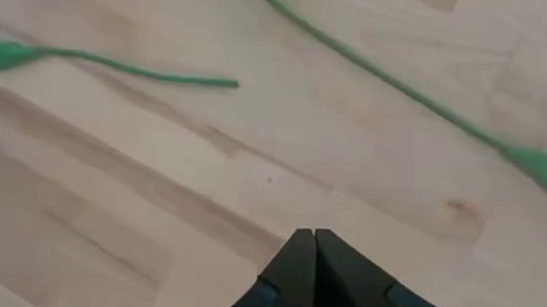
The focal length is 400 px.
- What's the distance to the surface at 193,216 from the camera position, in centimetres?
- approx. 28.5 cm
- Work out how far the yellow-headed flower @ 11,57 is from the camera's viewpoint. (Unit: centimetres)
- approx. 32.3 cm
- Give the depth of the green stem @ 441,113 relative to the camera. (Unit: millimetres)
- approx. 258 mm
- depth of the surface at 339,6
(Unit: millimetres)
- approx. 281 mm
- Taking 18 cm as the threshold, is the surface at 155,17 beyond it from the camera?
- yes
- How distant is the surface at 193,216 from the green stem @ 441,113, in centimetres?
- approx. 18.5 cm
